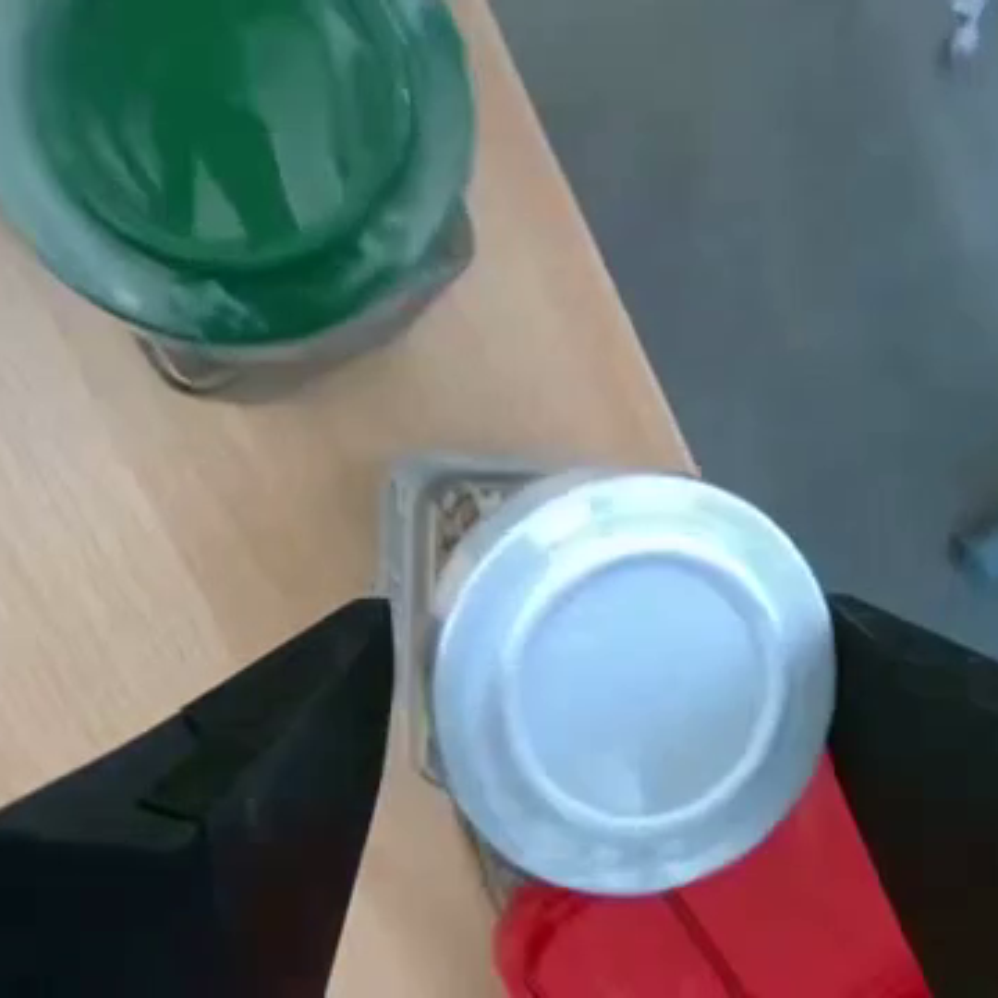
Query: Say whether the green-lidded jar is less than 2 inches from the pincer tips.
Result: No
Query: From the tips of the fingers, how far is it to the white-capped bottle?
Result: About 0.5 inches
